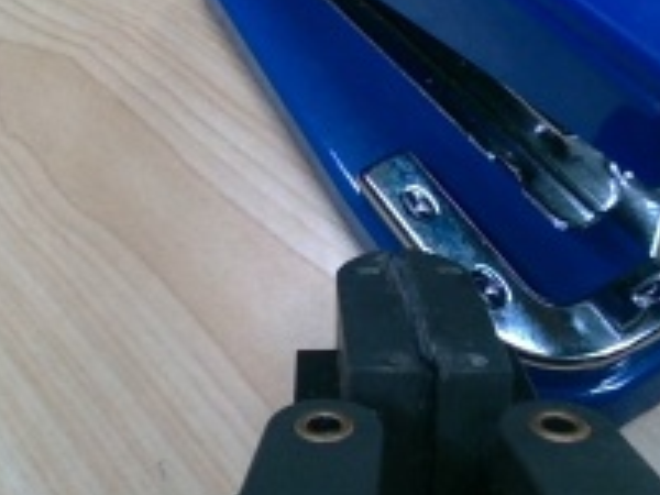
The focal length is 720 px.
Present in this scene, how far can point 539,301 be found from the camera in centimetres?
9.8

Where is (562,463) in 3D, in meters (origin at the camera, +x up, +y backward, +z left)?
(-0.020, -0.065, -0.021)

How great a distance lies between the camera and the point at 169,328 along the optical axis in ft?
0.407

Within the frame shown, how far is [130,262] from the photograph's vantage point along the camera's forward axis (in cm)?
13.3

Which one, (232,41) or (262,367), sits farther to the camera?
(232,41)

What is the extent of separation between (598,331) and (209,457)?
61 millimetres

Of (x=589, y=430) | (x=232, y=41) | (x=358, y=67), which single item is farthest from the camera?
(x=232, y=41)

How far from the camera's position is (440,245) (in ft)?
0.312

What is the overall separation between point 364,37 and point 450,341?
0.237ft

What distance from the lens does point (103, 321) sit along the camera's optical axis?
0.127 meters

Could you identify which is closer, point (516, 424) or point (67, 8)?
point (516, 424)

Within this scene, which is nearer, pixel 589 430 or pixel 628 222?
pixel 589 430

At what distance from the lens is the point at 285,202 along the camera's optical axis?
0.135 m

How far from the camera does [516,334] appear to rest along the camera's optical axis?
0.287 feet

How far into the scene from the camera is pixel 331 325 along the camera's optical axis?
11.9 cm

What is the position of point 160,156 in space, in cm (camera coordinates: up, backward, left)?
(1.8, -14.7, 3.4)

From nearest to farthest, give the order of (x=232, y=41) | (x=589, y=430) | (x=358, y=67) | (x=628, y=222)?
(x=589, y=430), (x=628, y=222), (x=358, y=67), (x=232, y=41)

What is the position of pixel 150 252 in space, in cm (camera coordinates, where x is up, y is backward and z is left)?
(-0.1, -13.4, 3.3)

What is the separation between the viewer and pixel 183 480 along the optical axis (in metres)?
0.109

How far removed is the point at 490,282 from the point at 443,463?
26mm

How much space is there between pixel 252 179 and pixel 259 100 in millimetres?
21

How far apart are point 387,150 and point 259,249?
29 mm

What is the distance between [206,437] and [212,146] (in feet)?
0.199
